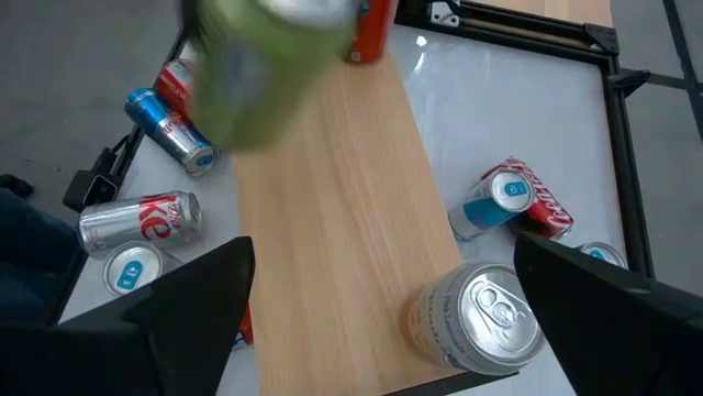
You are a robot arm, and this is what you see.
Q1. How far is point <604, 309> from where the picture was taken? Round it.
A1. 3 in.

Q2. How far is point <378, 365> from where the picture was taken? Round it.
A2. 12 in.

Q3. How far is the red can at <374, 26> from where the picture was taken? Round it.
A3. 14 in.

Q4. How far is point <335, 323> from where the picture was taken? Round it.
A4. 12 in.

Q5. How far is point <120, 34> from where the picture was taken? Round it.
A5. 62 in.

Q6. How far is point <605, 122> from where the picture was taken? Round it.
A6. 24 in.

